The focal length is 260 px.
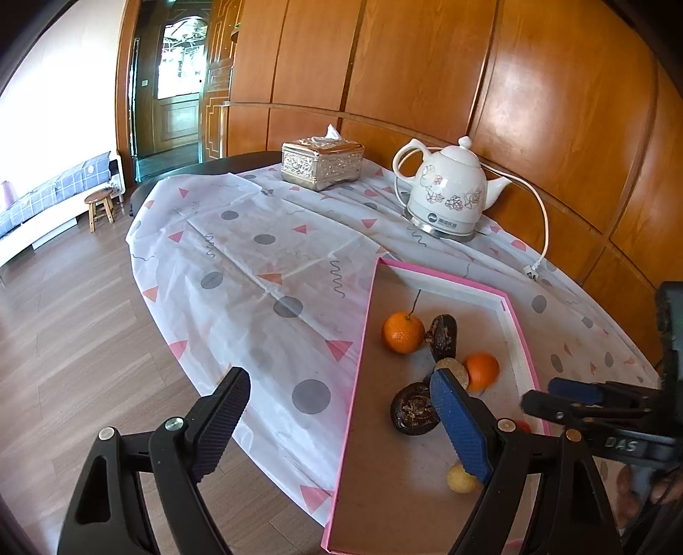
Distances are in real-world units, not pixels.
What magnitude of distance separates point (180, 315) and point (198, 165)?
592mm

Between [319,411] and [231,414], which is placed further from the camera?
[319,411]

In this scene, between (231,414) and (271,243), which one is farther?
(271,243)

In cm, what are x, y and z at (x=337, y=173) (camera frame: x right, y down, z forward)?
(-0.3, -28.0, 54.9)

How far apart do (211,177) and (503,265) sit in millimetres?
634

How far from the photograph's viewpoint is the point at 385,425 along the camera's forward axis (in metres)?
0.191

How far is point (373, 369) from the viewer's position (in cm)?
23.0

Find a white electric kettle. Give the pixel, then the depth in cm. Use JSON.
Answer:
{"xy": [448, 194], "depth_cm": 41.1}

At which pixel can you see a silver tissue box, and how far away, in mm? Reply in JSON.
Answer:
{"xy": [322, 165], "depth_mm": 501}

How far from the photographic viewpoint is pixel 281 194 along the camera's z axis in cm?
49.3

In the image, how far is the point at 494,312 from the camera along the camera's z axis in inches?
12.39

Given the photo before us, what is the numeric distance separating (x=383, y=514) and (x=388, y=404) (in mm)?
94

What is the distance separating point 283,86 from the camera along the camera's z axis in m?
0.716

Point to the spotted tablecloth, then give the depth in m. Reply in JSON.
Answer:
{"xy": [256, 265], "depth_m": 0.316}

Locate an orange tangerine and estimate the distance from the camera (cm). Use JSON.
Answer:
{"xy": [483, 369], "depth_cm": 20.3}

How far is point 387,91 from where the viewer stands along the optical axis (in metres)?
0.524

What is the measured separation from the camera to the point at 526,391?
0.697ft

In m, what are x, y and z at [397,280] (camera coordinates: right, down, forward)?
(0.073, -0.022, 0.324)

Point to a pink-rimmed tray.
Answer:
[368, 343]

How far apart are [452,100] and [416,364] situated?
1.931 feet

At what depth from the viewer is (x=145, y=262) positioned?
0.301 meters

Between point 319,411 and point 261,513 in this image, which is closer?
point 319,411
